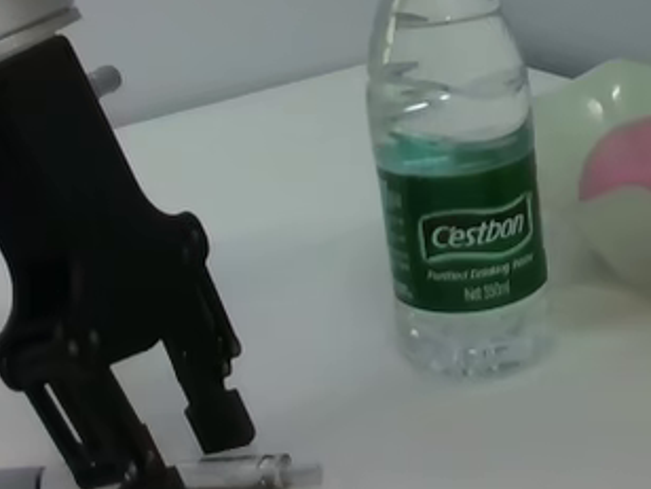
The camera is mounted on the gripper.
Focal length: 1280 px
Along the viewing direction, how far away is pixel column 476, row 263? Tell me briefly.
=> Pixel column 476, row 263 appears at a camera distance of 17.9 inches.
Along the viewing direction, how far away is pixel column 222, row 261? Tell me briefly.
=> Pixel column 222, row 261 appears at a camera distance of 24.7 inches.
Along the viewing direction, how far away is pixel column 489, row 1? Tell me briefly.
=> Pixel column 489, row 1 appears at a camera distance of 17.5 inches.
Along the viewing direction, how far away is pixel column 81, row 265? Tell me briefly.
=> Pixel column 81, row 265 appears at a camera distance of 14.7 inches.
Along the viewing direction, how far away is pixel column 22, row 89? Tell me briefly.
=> Pixel column 22, row 89 appears at a camera distance of 14.2 inches.
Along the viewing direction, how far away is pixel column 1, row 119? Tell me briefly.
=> Pixel column 1, row 119 appears at a camera distance of 14.1 inches.
